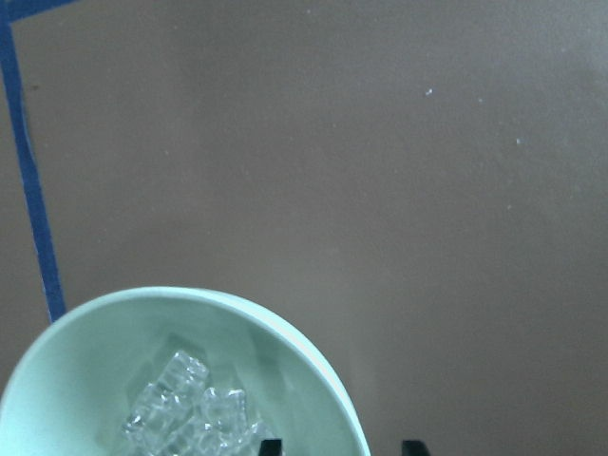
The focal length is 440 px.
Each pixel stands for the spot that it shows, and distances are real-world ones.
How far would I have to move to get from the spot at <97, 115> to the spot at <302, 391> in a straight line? 15.5 centimeters
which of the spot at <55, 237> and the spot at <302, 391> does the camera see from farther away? the spot at <55, 237>
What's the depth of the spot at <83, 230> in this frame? 20.9 centimeters
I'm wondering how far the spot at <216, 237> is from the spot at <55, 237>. 8.2 centimeters
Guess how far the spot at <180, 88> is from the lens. 19.7 centimeters
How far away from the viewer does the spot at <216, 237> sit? 19.8 centimeters
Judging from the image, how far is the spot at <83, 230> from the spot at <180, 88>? 8.2 centimeters
